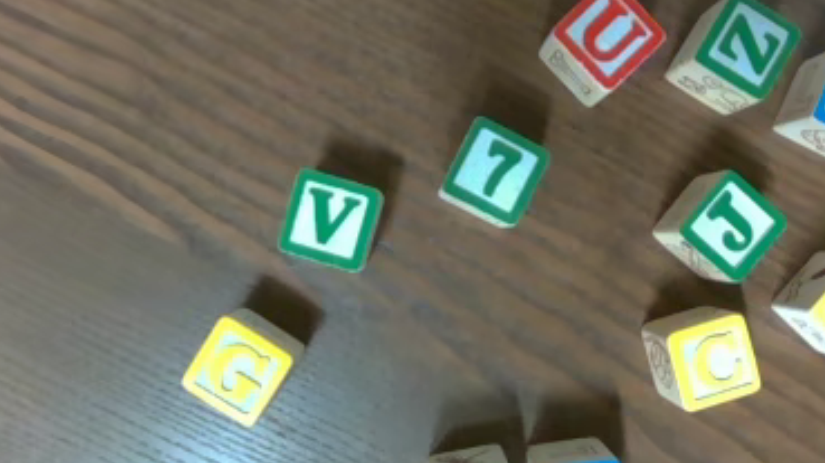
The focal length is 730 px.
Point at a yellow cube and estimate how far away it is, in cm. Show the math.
Position in the image: (247, 356)
Opposite edges: (206, 342), (277, 388)
Size in the image = sqrt((277 - 206)**2 + (388 - 342)**2) = 85 px
Real size ~ 3.0 cm
Depth = focal length * real size / size in the image = 730 * 3.0 / 85 = 25.8 cm
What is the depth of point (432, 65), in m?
0.282
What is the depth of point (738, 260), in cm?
26.0
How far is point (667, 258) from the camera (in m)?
0.290
